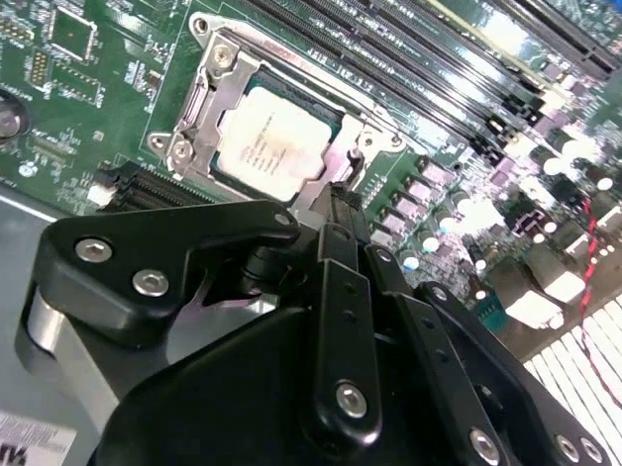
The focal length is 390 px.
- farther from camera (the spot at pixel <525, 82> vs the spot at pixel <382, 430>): the spot at pixel <525, 82>
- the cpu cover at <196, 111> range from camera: 16.6 cm
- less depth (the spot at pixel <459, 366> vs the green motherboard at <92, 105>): the spot at pixel <459, 366>
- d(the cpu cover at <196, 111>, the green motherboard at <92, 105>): 4.9 cm
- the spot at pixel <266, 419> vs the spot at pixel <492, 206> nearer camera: the spot at pixel <266, 419>
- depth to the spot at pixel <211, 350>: 7.1 cm
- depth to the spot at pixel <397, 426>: 7.3 cm
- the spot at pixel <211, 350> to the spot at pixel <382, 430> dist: 3.4 cm
